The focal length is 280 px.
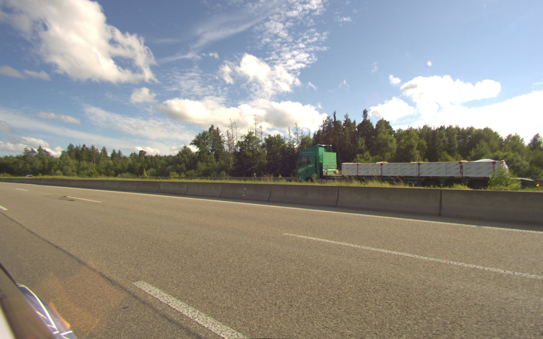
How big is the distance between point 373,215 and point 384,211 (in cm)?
84

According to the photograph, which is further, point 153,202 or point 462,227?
point 153,202

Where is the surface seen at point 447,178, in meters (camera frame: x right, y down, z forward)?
(11.79, 0.65, 18.45)

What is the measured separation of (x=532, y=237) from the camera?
19.5 ft

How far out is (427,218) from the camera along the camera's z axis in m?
8.32

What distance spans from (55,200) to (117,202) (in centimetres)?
489

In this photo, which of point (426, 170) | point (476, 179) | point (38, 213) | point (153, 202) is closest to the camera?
point (38, 213)

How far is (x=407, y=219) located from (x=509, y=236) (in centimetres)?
240

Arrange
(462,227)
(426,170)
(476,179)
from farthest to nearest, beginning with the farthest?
(426,170), (476,179), (462,227)

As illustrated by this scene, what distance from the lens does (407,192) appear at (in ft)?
30.8

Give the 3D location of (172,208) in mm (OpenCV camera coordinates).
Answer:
(-3778, 1573, 11302)

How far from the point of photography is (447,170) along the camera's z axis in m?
18.4

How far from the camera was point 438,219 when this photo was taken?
8059 millimetres

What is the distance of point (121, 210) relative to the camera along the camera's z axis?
1107cm

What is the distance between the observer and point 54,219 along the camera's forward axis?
905 centimetres

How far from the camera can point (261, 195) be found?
44.9 feet

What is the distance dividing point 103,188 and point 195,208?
20.2m

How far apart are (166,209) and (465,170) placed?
58.2 ft

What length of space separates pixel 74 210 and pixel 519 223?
49.4 ft

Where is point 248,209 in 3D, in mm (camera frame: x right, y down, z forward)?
(-714, 1534, 10821)

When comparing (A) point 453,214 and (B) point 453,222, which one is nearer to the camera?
(B) point 453,222

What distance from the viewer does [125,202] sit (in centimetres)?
1385

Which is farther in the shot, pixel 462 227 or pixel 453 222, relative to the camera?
pixel 453 222
